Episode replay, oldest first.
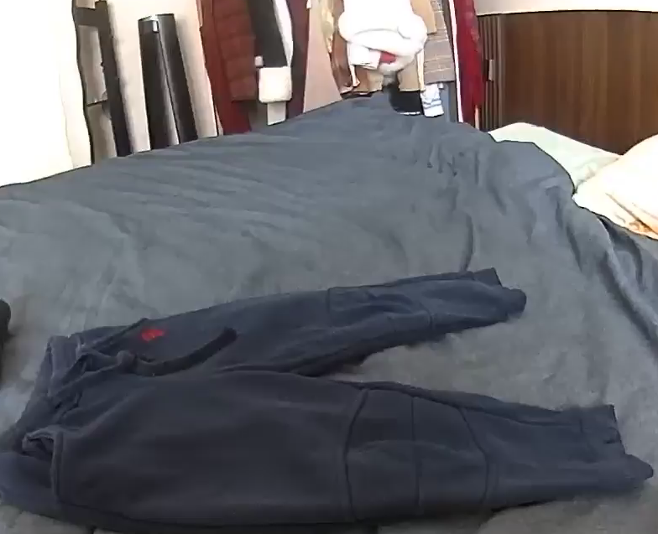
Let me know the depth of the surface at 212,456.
In this image, the depth of the surface at 212,456 is roughly 12.1 inches.
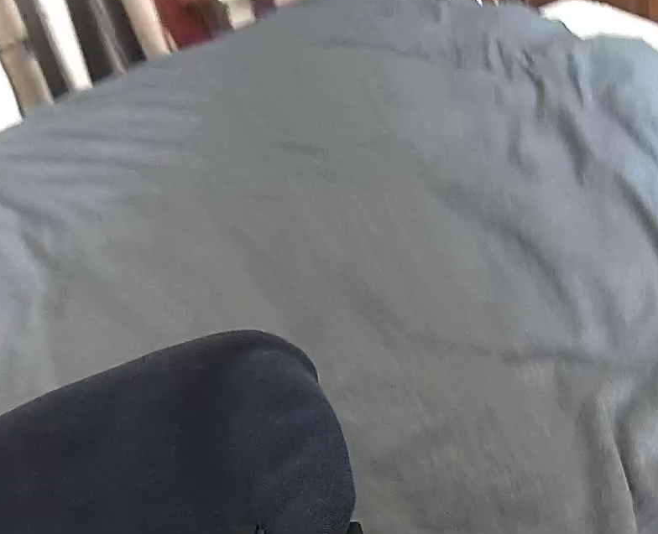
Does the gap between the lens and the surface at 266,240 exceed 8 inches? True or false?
true
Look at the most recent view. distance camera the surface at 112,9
Seen from the camera, the surface at 112,9 lies at a depth of 52.6 inches.
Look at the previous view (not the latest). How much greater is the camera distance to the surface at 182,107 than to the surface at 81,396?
Depth-wise, the surface at 182,107 exceeds the surface at 81,396 by 59.1 inches.
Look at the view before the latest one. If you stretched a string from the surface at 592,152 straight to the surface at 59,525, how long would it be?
distance from the surface at 592,152 to the surface at 59,525 is roughly 44.9 inches
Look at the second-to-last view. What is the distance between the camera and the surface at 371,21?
The distance from the camera to the surface at 371,21 comes out to 60.0 inches.
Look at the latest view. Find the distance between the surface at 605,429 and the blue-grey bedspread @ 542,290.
The real-world distance between the surface at 605,429 and the blue-grey bedspread @ 542,290 is approximately 4.5 inches.
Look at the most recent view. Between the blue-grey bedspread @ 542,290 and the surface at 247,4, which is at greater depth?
Checking the blue-grey bedspread @ 542,290 against the surface at 247,4, the farther from the camera turns out to be the surface at 247,4.
